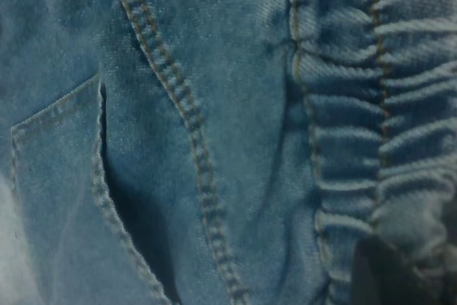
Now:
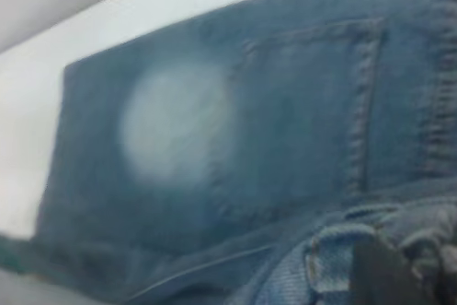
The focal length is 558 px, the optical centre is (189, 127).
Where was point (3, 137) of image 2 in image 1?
out of view
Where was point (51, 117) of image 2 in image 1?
out of view
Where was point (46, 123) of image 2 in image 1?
out of view
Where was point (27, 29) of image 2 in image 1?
out of view
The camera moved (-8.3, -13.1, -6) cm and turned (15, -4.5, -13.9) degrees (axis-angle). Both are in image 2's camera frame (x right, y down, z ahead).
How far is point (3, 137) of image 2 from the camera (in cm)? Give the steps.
Same point in image 1: out of view, so can't triangulate
Depth by eye ≈ 67.7 cm
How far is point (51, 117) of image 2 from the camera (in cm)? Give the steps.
Same point in image 1: out of view, so can't triangulate
Depth by eye ≈ 58.5 cm
